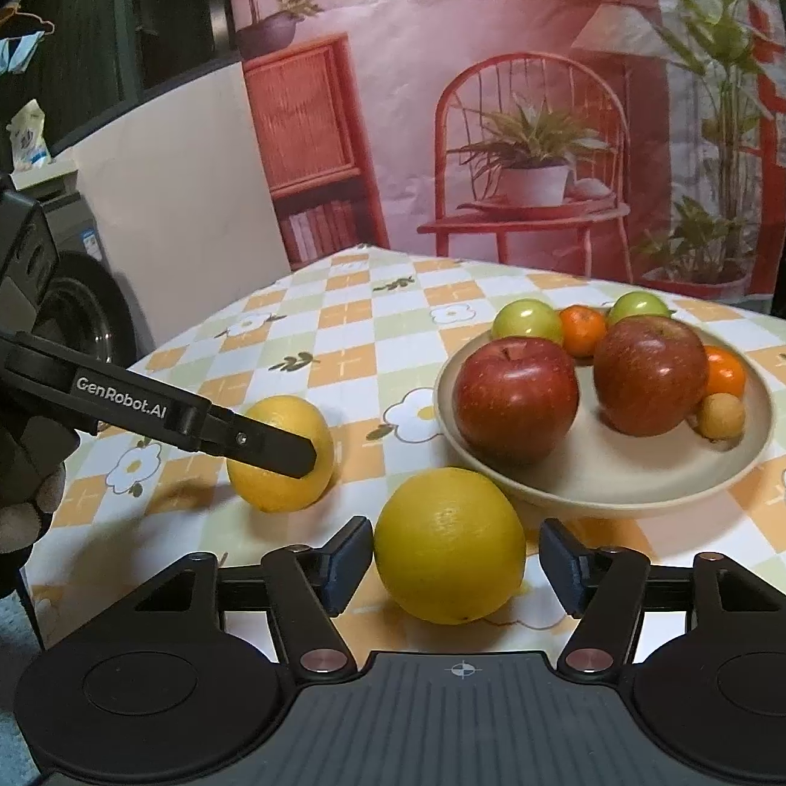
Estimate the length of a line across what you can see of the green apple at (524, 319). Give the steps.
Physical size ≈ 4.2 cm
Opposite edges: (495, 317), (561, 323)
Size in pixels = √((561 - 495)² + (323 - 317)²) = 66 px
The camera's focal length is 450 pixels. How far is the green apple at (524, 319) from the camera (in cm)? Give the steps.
Depth = focal length × physical size / size in pixels = 450 × 4.2 / 66 = 28.6 cm
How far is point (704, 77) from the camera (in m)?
0.667
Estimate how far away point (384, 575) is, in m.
0.136
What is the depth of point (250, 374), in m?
0.364
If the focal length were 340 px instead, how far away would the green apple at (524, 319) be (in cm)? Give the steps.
Depth = focal length × physical size / size in pixels = 340 × 4.2 / 66 = 21.6 cm
